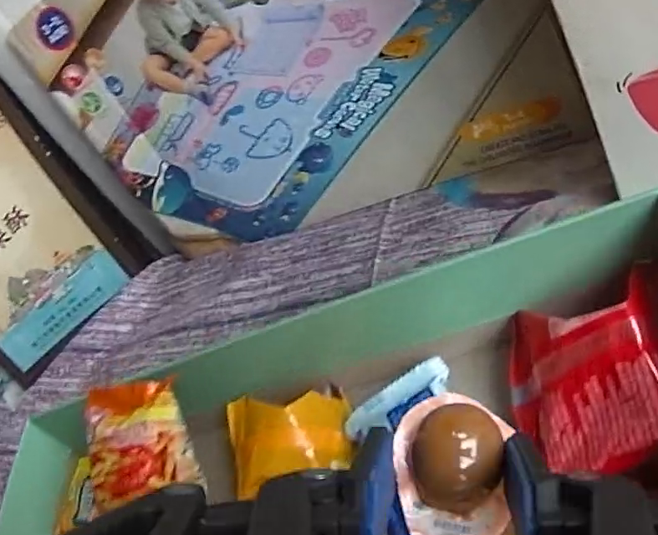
Looking through the camera, pixel column 116, row 2 is about 13.0 in away.
Pixel column 157, row 222 is at a depth of 18.9 in.
The vector from pixel column 116, row 2 to pixel column 157, row 222 has a length of 7.5 in.
